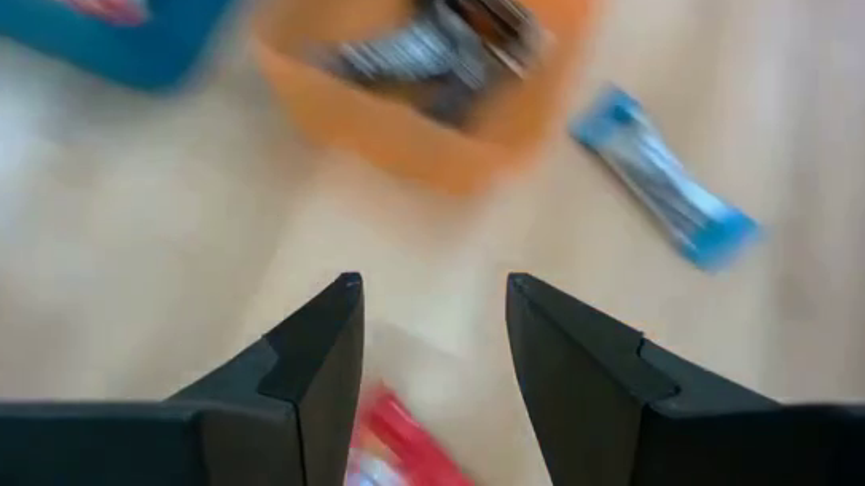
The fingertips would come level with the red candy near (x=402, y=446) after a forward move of 64 mm.
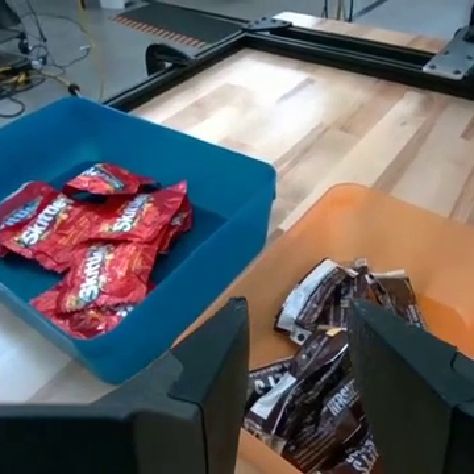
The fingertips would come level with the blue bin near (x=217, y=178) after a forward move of 260 mm.
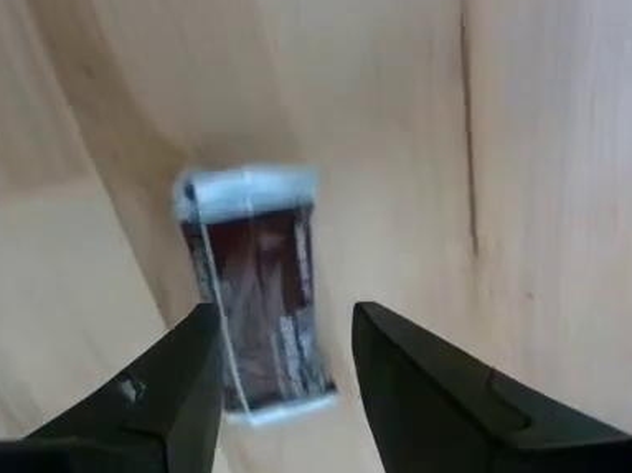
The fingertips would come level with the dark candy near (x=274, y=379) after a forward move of 20 mm.
